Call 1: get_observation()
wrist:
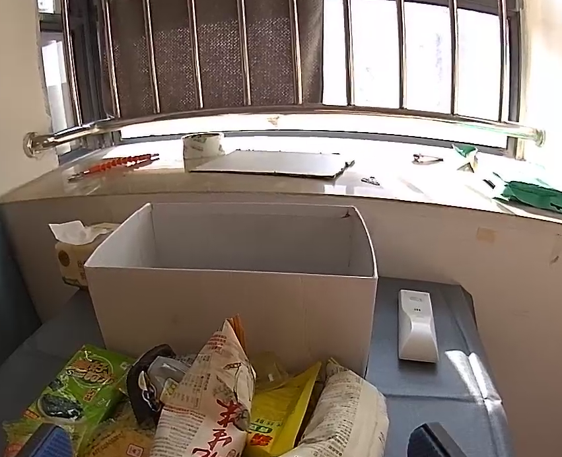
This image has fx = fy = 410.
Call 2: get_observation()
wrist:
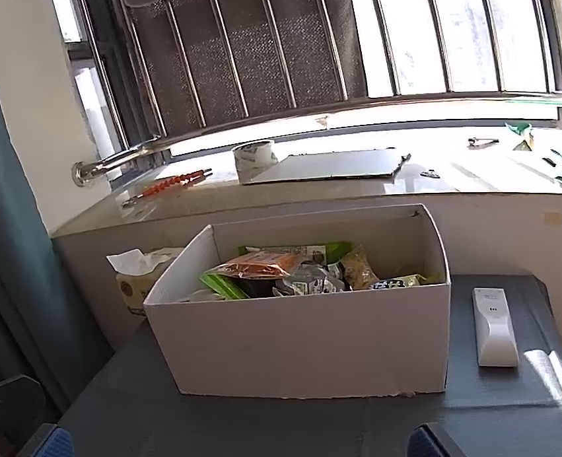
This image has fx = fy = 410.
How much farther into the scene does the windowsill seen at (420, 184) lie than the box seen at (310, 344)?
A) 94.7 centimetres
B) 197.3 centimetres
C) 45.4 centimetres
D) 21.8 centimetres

D

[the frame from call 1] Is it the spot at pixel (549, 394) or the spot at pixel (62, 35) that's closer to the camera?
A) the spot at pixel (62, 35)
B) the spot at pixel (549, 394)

B

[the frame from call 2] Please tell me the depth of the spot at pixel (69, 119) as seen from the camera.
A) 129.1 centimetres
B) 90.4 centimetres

B

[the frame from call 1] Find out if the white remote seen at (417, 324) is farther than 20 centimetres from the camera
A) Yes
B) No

A

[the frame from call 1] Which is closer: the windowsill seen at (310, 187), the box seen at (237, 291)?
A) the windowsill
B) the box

B

